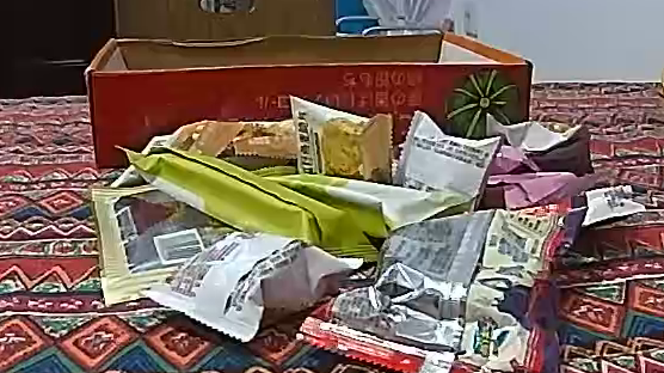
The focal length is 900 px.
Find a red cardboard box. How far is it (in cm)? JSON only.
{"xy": [146, 86], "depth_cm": 60.8}
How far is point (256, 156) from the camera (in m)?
0.54
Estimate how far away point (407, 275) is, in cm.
33.3
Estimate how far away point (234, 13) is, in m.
1.49
